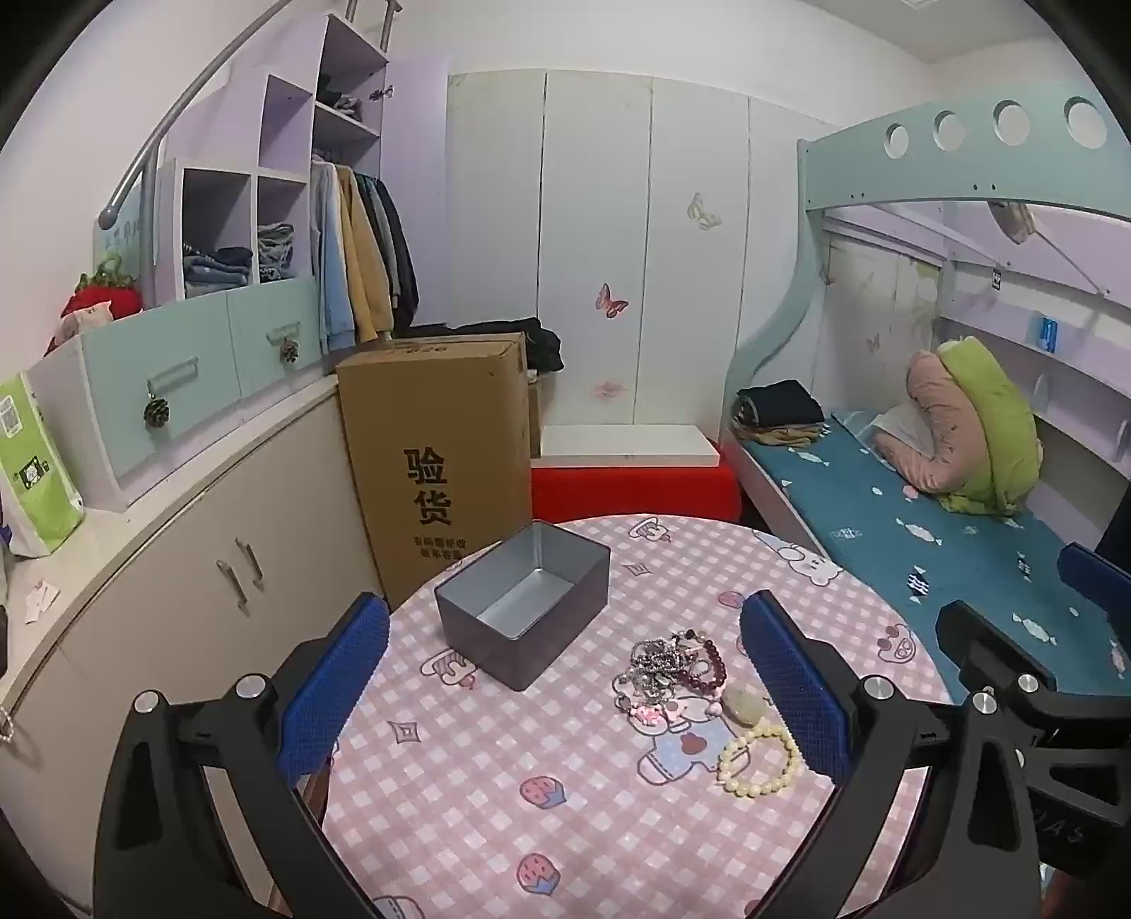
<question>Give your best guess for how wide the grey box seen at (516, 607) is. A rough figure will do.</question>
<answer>About 12 centimeters.</answer>
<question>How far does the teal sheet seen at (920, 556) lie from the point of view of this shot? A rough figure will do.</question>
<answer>Depth: 88 centimeters.</answer>
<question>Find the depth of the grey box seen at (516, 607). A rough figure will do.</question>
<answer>About 43 centimeters from the camera.</answer>
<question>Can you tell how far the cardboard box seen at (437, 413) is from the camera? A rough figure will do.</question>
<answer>Its depth is about 99 centimeters.</answer>
